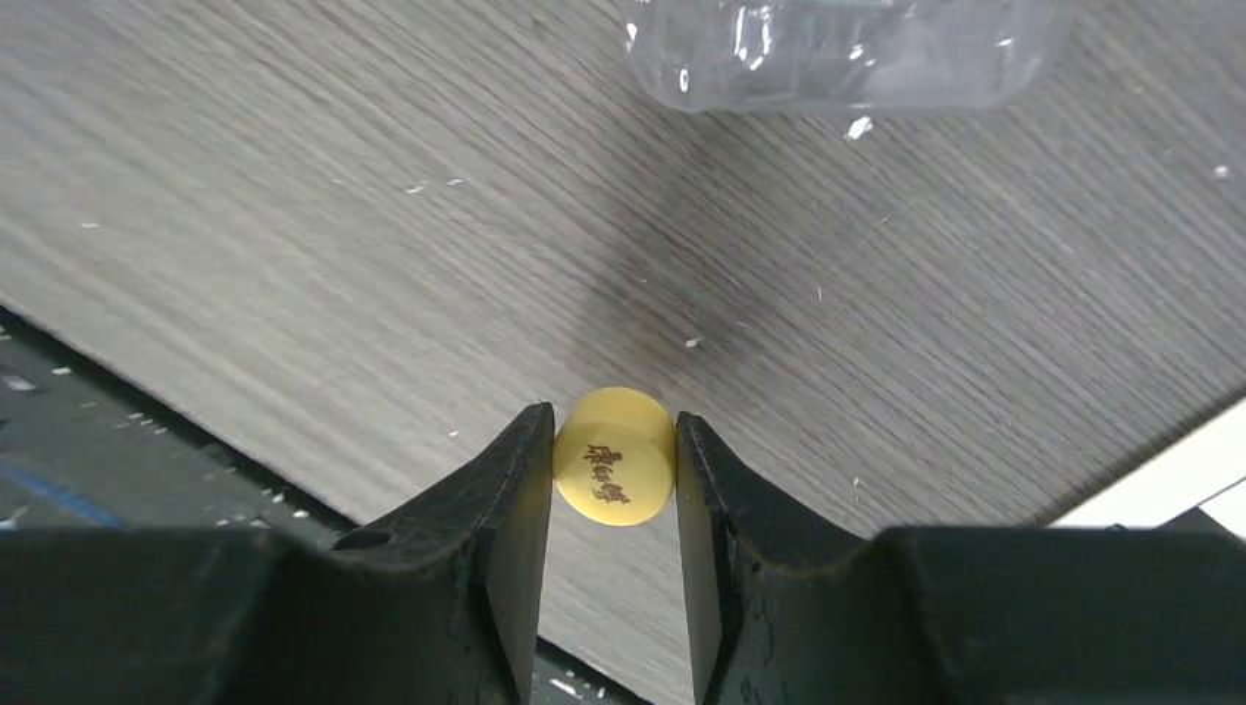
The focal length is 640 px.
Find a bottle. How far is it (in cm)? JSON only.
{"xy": [725, 55], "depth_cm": 12.9}
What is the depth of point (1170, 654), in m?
0.031
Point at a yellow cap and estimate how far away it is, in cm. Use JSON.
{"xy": [616, 436], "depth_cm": 13.9}
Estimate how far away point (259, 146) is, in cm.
15.6
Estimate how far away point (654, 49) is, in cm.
13.1
